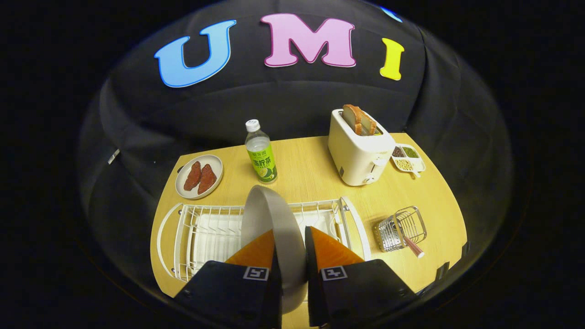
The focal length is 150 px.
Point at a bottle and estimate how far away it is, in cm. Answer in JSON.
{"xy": [261, 152], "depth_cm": 33.1}
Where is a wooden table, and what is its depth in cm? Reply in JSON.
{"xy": [311, 178], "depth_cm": 45.0}
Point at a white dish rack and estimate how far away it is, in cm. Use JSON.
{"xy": [200, 230], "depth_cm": 30.7}
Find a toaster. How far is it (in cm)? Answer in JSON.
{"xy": [358, 152], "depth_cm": 31.4}
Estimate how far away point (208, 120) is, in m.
0.47
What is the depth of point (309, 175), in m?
0.46
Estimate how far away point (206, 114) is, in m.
0.45
